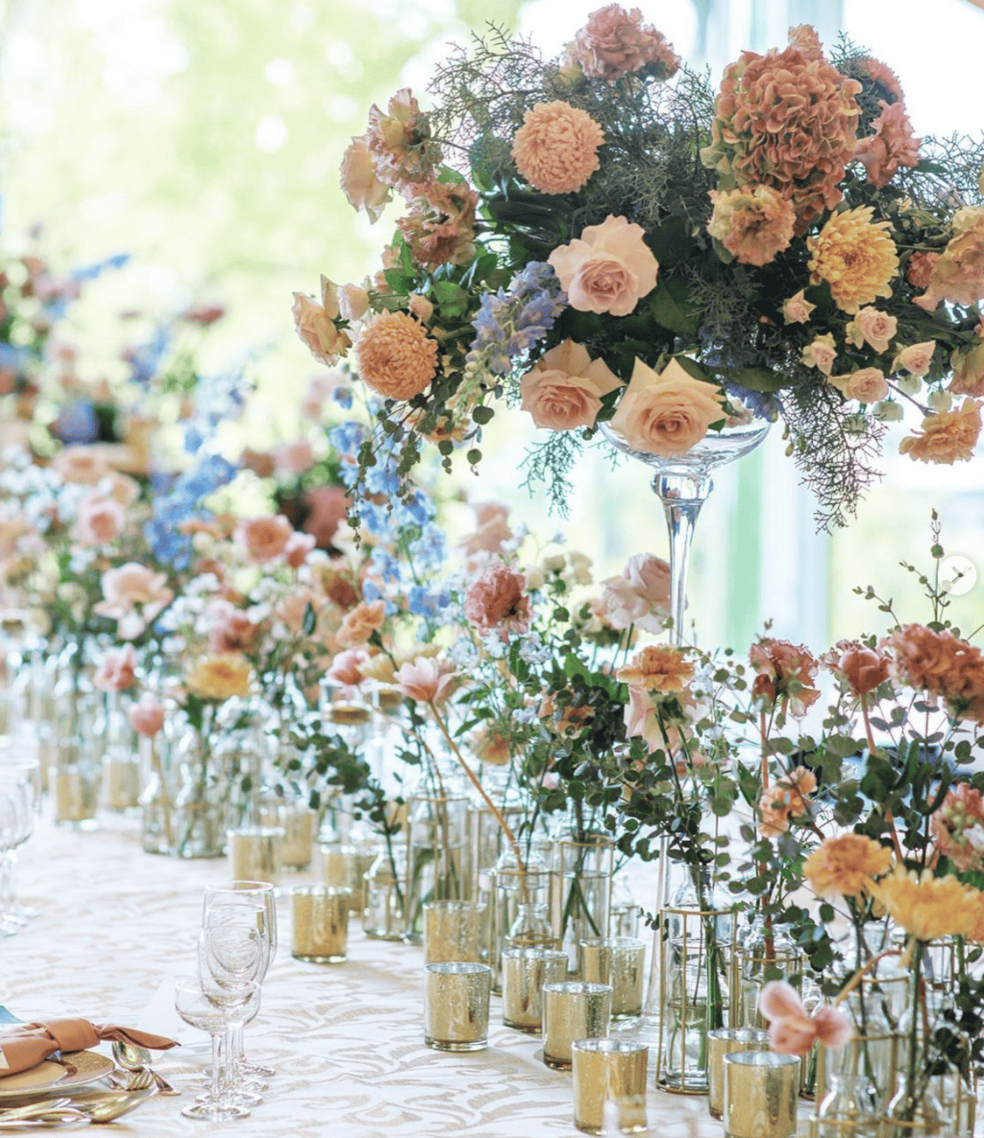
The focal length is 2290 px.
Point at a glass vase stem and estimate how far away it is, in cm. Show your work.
Location: (680, 533)
Edge pixels: (677, 644), (682, 475)
Span in the image = √((682 − 677)² + (644 − 475)²) = 169 px
Actual span ≈ 14.9 cm
Distance from the camera = focal length × actual span / span in the image = 2290 × 14.9 / 169 = 201.9 cm
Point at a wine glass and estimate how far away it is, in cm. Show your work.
Location: (217, 1026)
Edge pixels: (212, 982), (219, 1121)
Span in the image = √((219 − 212)² + (1121 − 982)²) = 139 px
Actual span ≈ 10.8 cm
Distance from the camera = focal length × actual span / span in the image = 2290 × 10.8 / 139 = 177.9 cm
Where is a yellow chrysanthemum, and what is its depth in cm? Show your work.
Location: (853, 258)
Edge pixels: (849, 209), (858, 309)
Span in the image = √((858 − 849)² + (309 − 209)²) = 100 px
Actual span ≈ 7.9 cm
Distance from the camera = focal length × actual span / span in the image = 2290 × 7.9 / 100 = 180.9 cm
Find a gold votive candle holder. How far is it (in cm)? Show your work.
Location: (528, 984)
Edge pixels: (516, 1030), (540, 948)
Span in the image = √((540 − 516)² + (1030 − 948)²) = 85 px
Actual span ≈ 7.4 cm
Distance from the camera = focal length × actual span / span in the image = 2290 × 7.4 / 85 = 199.4 cm
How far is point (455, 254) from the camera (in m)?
1.921
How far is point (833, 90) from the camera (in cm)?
177.6
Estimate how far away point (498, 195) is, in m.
1.916
